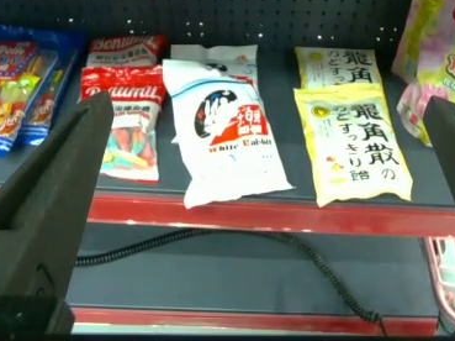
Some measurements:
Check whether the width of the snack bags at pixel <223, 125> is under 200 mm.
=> yep
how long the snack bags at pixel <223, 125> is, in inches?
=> 6.4 in
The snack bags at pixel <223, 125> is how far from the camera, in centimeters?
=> 48.4 cm
